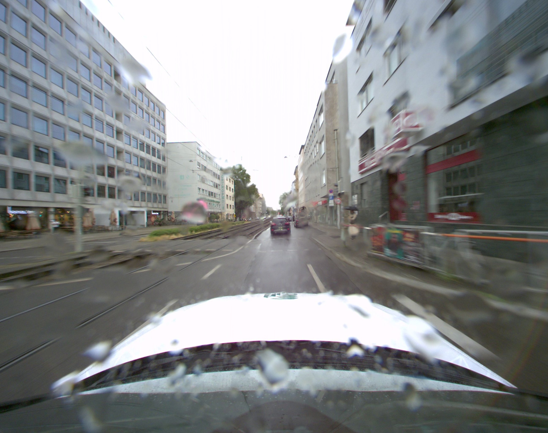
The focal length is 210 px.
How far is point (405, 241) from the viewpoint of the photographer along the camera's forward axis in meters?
5.17

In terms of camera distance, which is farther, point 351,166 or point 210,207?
point 210,207

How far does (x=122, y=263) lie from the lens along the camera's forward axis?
7.47 meters

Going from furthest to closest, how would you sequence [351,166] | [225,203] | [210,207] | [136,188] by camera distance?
1. [225,203]
2. [210,207]
3. [136,188]
4. [351,166]

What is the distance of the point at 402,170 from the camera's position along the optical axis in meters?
10.5

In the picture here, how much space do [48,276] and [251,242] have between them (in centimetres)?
799

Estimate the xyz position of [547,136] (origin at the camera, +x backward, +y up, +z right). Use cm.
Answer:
(-460, 174, 605)

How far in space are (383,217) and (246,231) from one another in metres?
15.0

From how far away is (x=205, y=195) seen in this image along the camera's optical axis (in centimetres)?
5464

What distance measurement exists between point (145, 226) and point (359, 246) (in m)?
38.0

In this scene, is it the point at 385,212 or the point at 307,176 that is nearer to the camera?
the point at 385,212

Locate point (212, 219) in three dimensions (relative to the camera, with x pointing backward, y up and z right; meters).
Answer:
(-61.37, -1.27, -19.55)

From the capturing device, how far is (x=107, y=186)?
32583mm

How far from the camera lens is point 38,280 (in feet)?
16.7

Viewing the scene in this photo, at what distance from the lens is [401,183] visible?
34.5ft

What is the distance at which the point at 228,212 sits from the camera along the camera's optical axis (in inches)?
2834

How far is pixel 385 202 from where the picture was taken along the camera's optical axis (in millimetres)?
12140

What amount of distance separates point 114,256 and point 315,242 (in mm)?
9340

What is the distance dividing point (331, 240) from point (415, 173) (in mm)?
4890

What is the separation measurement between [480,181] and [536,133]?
1.64 meters

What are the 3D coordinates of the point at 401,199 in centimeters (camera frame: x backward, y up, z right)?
(-1051, 78, 634)

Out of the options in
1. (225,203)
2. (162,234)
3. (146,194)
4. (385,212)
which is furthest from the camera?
(225,203)

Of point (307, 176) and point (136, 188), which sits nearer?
point (136, 188)
